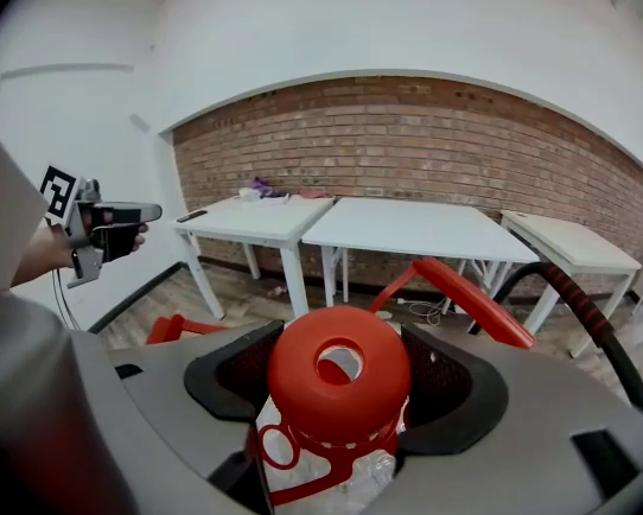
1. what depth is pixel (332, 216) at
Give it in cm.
74.0 cm.
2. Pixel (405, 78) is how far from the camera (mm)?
596 mm.
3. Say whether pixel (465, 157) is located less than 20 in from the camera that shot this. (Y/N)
N.
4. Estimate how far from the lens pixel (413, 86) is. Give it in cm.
60.2 cm.
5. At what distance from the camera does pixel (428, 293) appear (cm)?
118.0 cm.
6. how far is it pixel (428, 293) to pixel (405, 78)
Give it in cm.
137.2 cm.
